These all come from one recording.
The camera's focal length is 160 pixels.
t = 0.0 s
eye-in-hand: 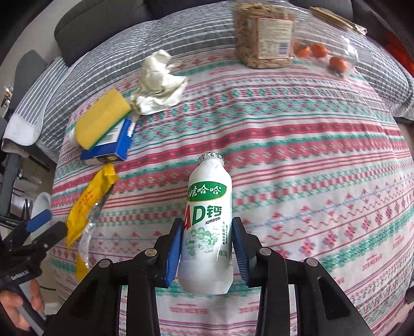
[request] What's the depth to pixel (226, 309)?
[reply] 11.4 cm
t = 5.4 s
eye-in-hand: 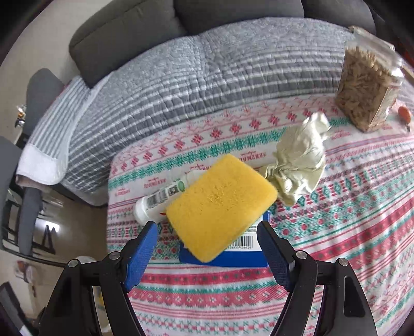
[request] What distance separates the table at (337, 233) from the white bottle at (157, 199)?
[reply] 20.7 cm
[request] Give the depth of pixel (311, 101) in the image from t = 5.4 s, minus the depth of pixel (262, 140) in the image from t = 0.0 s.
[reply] 3.3 cm
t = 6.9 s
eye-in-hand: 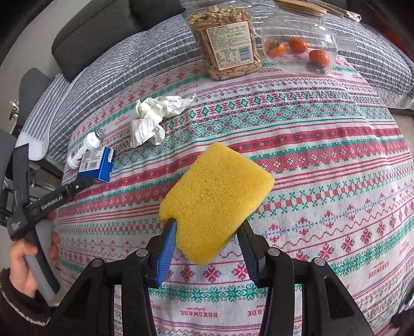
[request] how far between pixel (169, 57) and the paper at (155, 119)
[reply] 20.7 cm
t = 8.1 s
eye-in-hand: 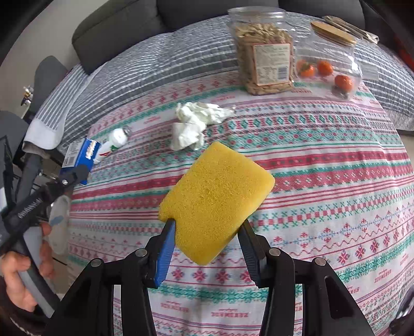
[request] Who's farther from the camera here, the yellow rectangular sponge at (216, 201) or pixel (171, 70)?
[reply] pixel (171, 70)
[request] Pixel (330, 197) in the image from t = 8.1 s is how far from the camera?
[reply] 14.7 cm
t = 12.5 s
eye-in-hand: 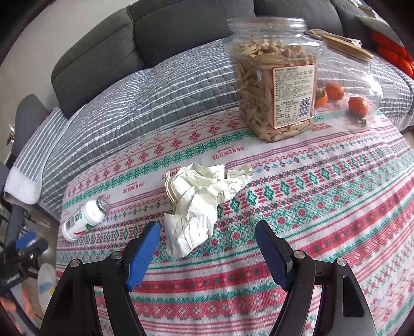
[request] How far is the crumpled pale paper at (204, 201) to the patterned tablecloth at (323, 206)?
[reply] 11.5 cm
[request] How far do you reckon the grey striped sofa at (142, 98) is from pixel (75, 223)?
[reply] 28.4 cm
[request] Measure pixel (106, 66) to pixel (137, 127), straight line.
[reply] 58.9 cm
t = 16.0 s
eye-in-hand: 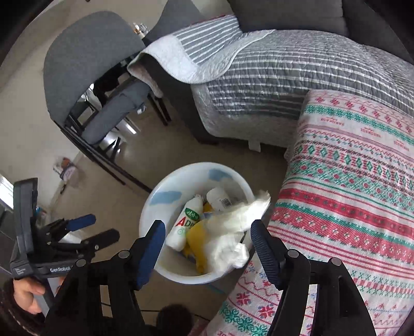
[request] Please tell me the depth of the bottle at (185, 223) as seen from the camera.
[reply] 27.9 cm
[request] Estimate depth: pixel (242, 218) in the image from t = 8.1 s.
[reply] 10.3 cm
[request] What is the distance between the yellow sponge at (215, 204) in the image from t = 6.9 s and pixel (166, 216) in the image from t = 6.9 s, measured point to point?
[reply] 3.7 cm
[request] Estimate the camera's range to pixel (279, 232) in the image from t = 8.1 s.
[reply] 15.3 cm
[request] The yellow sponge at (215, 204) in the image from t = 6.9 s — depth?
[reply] 10.7 cm
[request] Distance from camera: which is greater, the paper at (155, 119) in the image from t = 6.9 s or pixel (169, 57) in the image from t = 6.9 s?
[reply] pixel (169, 57) in the image from t = 6.9 s
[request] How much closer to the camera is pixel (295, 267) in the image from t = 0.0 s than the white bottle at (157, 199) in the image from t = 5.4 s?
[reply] 10.8 cm
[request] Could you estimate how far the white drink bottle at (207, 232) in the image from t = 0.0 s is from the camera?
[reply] 9.6 cm
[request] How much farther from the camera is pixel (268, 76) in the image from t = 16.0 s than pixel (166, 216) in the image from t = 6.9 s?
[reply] 16.9 cm
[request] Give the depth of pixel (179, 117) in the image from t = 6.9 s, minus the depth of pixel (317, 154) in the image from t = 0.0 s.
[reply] 7.1 cm
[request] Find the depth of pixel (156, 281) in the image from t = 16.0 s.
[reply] 50.0 cm
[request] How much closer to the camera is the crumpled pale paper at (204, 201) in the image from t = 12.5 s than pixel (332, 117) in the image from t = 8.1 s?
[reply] 6.0 cm
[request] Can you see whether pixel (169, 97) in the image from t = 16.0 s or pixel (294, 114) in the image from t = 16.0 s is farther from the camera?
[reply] pixel (169, 97) in the image from t = 16.0 s
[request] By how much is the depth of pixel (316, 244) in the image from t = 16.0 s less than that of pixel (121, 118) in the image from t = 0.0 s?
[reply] 6.0 cm
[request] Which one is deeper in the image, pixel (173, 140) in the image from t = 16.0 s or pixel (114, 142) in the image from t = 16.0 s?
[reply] pixel (114, 142) in the image from t = 16.0 s
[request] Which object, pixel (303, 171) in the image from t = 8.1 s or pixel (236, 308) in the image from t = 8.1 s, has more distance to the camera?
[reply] pixel (303, 171) in the image from t = 8.1 s
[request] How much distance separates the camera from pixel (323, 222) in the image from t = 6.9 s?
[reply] 12.2 cm
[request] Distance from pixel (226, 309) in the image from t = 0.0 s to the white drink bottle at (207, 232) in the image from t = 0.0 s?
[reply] 9.2 cm
